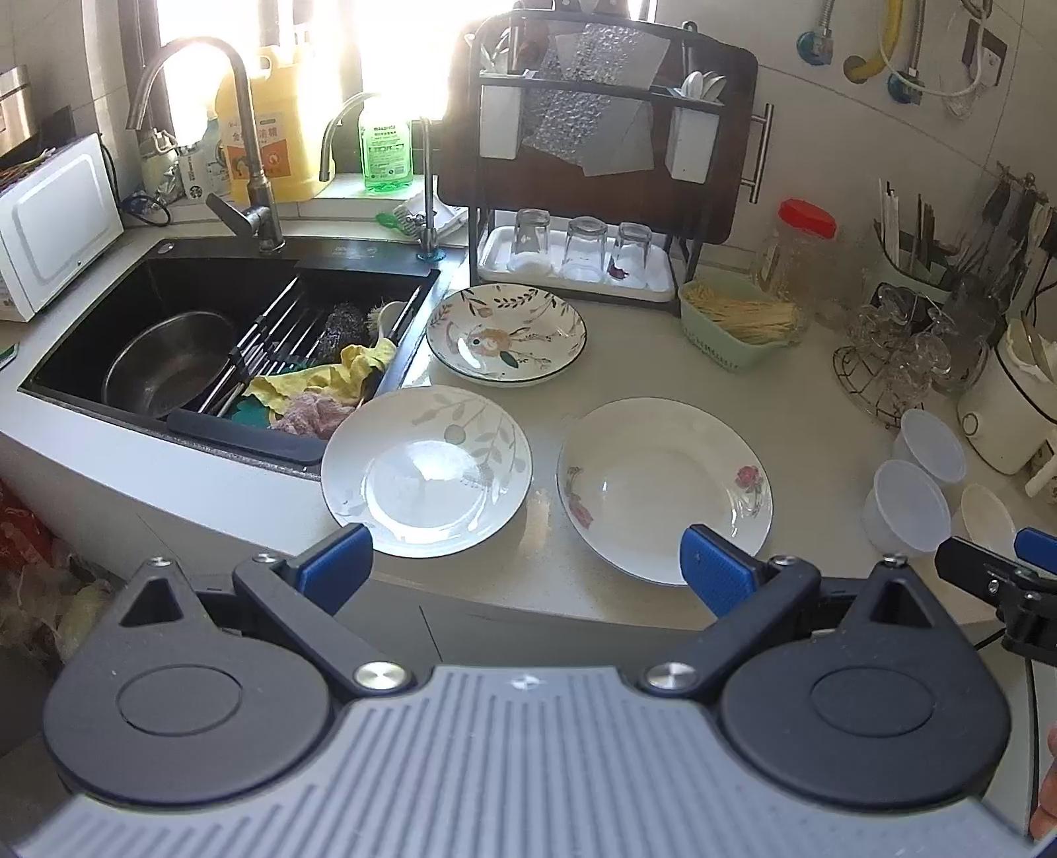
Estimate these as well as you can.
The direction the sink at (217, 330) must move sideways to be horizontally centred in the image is right.
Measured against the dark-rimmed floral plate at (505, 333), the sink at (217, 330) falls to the left in the image.
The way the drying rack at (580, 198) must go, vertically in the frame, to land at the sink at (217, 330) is down.
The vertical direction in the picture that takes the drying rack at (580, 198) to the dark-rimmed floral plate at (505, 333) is down.
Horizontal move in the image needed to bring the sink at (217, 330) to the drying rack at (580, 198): right.
